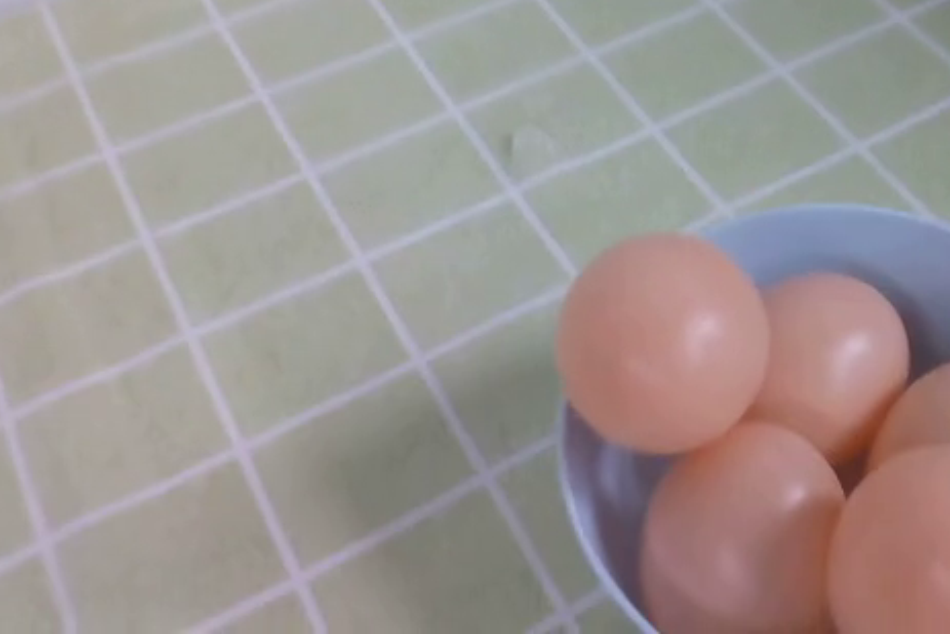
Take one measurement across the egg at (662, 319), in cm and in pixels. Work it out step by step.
True size: about 4.8 cm
Opposite edges: (662, 234), (662, 452)
Size in pixels = 452 - 234 = 218 px
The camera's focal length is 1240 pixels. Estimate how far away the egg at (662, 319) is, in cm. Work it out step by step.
Distance = focal length * true size / size in pixels = 1240 * 4.8 / 218 = 27.3 cm
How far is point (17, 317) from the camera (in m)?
0.378
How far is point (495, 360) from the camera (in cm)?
35.7
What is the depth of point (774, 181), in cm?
39.7
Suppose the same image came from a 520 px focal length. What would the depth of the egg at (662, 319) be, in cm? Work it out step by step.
Distance = focal length * true size / size in pixels = 520 * 4.8 / 218 = 11.4 cm
